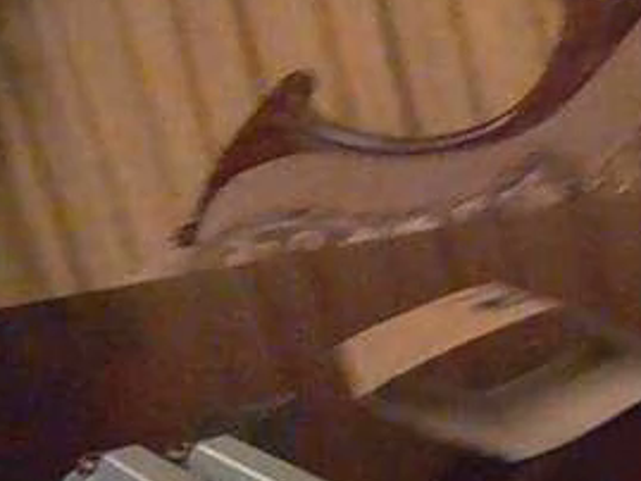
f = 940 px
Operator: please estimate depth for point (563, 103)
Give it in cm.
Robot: The z-distance from the camera to point (563, 103) is 169.8 centimetres.
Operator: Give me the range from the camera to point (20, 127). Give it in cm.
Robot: Seen from the camera, point (20, 127) lies at a depth of 268.6 centimetres.
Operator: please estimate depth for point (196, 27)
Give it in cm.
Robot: Point (196, 27) lies at roughly 246.6 centimetres from the camera.
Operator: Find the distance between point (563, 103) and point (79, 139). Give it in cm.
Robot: A straight line from point (563, 103) to point (79, 139) would be 145.1 centimetres long.
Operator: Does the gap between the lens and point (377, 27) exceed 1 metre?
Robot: Yes.
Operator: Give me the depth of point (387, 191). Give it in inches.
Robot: From where the picture was taken, point (387, 191) is about 69.6 inches away.
